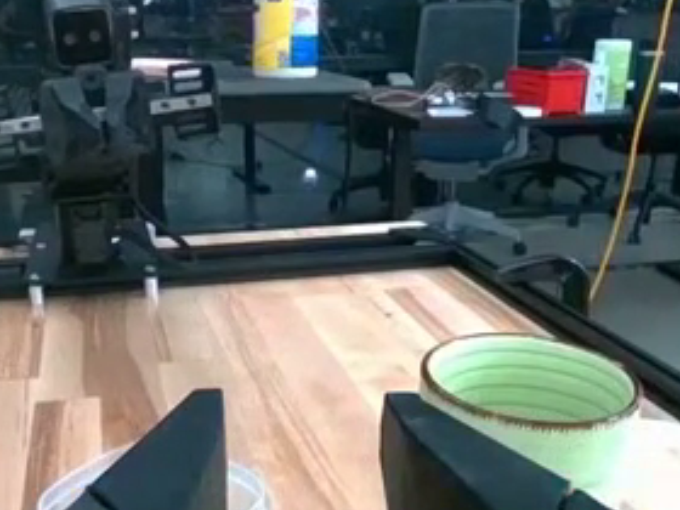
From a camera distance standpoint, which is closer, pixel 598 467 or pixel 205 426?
pixel 205 426

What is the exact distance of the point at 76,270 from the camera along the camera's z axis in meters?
0.724

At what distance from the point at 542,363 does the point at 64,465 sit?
0.272 metres

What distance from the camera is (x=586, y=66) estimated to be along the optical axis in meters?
2.852

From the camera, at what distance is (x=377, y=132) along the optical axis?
130.65 inches

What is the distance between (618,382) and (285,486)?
184mm

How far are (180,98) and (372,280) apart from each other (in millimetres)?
288

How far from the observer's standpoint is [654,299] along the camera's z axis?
11.756ft

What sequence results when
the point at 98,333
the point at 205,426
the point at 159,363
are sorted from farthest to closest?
the point at 98,333
the point at 159,363
the point at 205,426

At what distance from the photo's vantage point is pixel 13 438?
0.463m

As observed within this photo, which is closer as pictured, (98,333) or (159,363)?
(159,363)

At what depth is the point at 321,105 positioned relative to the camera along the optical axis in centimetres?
134.9

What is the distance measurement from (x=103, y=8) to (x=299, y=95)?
29.87 inches

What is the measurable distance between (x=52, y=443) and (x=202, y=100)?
0.274 metres

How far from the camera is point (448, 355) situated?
1.214 ft

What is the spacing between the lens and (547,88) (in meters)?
2.802

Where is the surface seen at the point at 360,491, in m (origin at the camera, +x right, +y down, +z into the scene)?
(0.010, 0.130, 0.430)

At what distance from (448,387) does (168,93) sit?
330 mm

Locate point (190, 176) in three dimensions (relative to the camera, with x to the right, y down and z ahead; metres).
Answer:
(-0.758, -0.394, 3.904)

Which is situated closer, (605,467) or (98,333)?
(605,467)

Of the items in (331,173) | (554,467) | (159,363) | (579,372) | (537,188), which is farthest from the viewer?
(537,188)

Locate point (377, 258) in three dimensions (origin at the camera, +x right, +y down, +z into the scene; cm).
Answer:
(3.5, 0.4, 82.2)

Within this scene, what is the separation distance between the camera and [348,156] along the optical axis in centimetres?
349.2
